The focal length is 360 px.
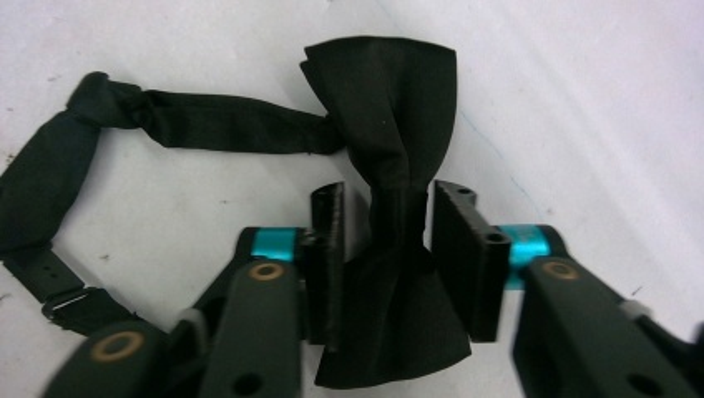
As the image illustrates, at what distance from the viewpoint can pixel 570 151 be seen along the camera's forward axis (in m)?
0.12

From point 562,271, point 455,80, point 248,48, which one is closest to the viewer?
point 562,271

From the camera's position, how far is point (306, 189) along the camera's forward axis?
114 millimetres

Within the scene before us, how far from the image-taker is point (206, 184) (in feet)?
0.37

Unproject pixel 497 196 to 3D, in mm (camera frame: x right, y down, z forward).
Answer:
(48, -1, 119)

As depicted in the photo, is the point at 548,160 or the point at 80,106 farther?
the point at 548,160

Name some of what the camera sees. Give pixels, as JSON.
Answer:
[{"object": "black bow tie", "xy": [382, 92]}]

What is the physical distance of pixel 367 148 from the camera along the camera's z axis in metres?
0.09

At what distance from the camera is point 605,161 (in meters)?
0.12

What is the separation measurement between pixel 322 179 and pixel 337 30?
0.169 feet

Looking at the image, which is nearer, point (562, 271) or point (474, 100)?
point (562, 271)

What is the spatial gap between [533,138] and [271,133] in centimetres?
8.7

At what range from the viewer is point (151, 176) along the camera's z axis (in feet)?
0.36

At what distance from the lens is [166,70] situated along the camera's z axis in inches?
4.56

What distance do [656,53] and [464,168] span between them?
0.276 ft

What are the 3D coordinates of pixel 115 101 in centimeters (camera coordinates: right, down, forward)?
(-6.8, -2.8, 10.2)

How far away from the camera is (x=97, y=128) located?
105 mm
